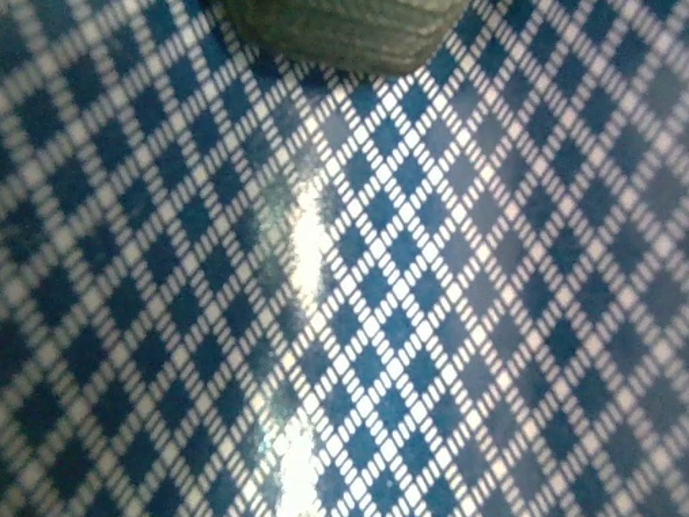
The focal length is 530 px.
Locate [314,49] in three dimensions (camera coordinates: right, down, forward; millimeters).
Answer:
(-2, -14, 35)

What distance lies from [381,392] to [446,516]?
0.011m

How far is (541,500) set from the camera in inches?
1.43

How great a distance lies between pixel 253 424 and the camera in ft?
0.124

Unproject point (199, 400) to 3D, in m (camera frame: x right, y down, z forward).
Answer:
(-0.010, 0.010, 0.036)

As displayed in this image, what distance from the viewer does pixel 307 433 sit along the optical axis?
39 millimetres

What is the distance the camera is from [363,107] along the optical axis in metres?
0.038

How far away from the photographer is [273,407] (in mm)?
39

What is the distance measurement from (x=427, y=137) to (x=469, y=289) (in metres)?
0.012

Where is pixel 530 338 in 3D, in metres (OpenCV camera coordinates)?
(0.013, 0.006, 0.037)

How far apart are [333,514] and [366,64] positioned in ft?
0.106

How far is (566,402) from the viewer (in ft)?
0.115

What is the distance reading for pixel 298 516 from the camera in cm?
3.9

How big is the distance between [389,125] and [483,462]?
2.6 cm

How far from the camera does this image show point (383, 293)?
0.040m

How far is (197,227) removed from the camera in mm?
36
